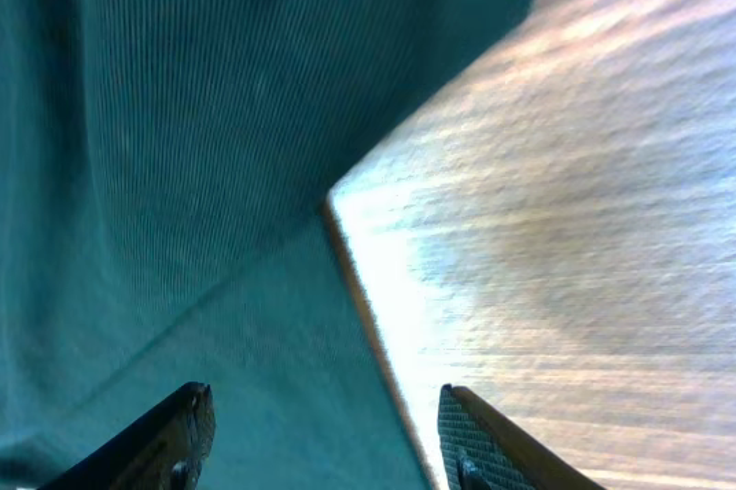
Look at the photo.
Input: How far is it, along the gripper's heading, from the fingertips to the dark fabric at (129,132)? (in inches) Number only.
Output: 1.6
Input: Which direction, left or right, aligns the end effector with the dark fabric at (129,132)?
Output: left
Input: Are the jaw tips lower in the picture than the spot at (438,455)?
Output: no
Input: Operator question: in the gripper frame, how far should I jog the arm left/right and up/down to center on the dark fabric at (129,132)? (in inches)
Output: left: 1.9, then up: 2.0
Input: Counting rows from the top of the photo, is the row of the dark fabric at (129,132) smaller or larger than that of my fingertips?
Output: smaller
